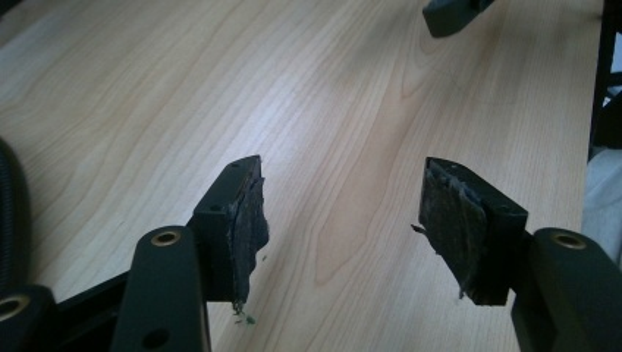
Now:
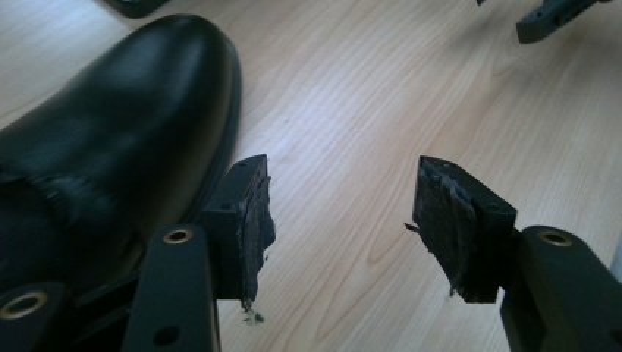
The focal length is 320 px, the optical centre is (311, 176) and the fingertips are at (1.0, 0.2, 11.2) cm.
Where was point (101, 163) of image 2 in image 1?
out of view
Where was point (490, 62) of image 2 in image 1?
[399, 79]
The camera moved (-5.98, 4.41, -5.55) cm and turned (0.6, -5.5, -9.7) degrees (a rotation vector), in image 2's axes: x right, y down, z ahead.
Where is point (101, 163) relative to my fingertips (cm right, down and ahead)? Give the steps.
In image 1: out of view, so can't triangulate
Depth by eye ≈ 13.4 cm
Right of the camera = (x - centre x) × depth / focal length = (101 - 311) × 13.4 / 320 = -8.8 cm
Down from the camera = (y - centre y) × depth / focal length = (163 - 176) × 13.4 / 320 = -0.5 cm
Offset = (right, down, depth) - fingertips = (-8.8, -0.5, 13.4) - (1.0, 0.2, 11.2) = (-9.8, -0.7, 2.2) cm
Between the fingers? no
